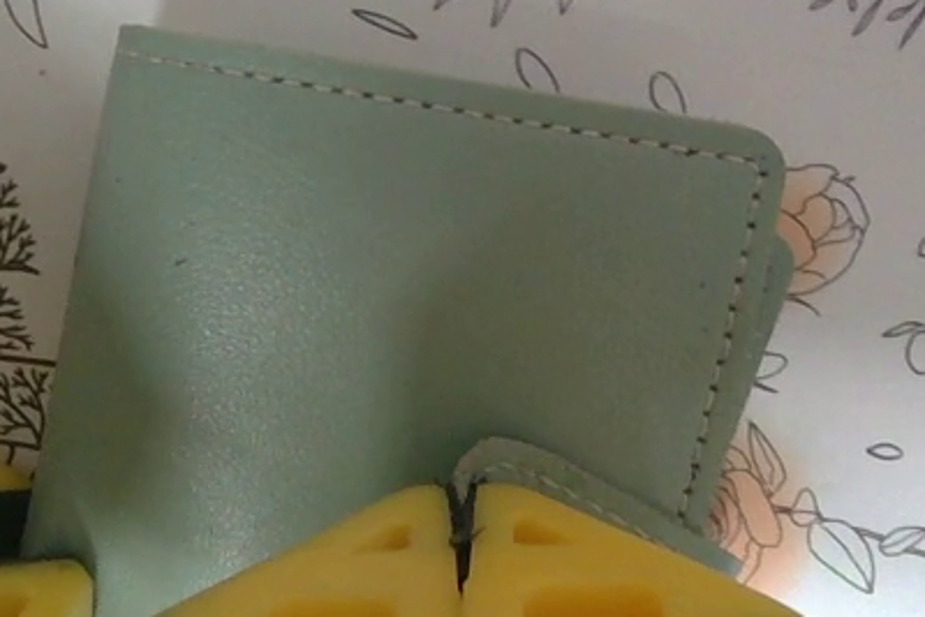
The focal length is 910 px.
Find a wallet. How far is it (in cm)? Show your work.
Location: (359, 283)
Edge pixels: (65, 329), (728, 440)
Apparent size = sqrt((728 - 65)**2 + (440 - 329)**2) = 672 px
Physical size ~ 7.3 cm
Depth = focal length * physical size / apparent size = 910 * 7.3 / 672 = 9.9 cm
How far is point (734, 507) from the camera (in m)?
0.112
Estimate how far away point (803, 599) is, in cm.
11.4
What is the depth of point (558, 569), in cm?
7.2
